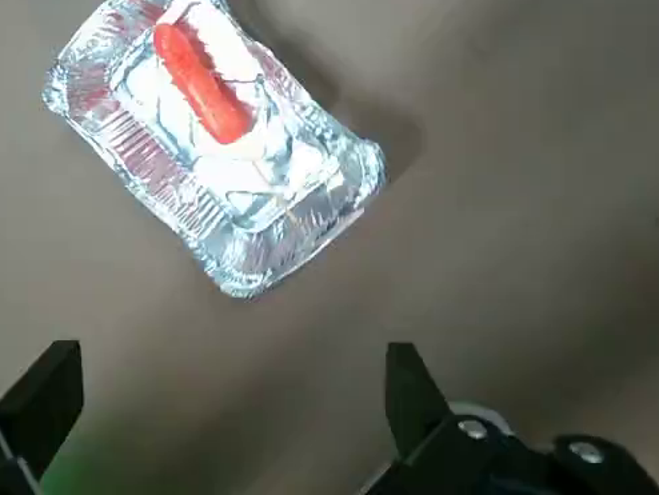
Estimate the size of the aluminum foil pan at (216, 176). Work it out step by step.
Actual span ≈ 22.3 cm
Opposite edges: (103, 4), (329, 242)
Apparent span = √((329 − 103)² + (242 − 4)²) = 328 px
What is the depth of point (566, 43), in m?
0.34
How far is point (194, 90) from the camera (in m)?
0.38
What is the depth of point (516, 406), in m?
0.43
